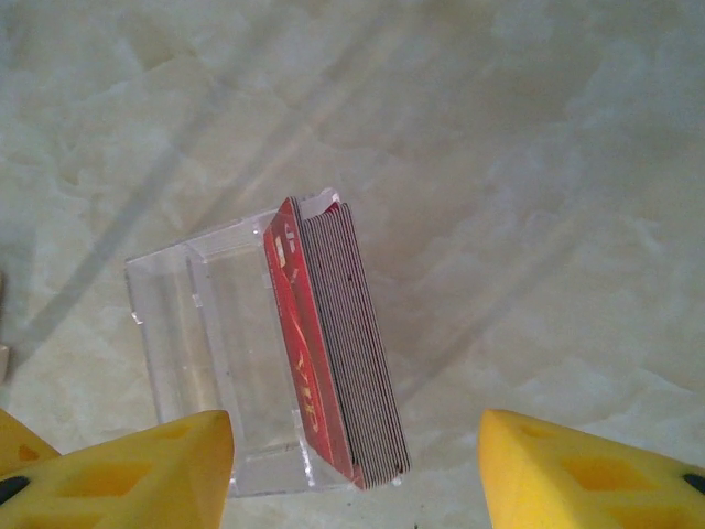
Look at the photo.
Input: How far does the hand have to reach forward to get level with the credit cards seen at (329, 342) in centimetres? A rough figure will do. Leave out the unit.
Output: 4
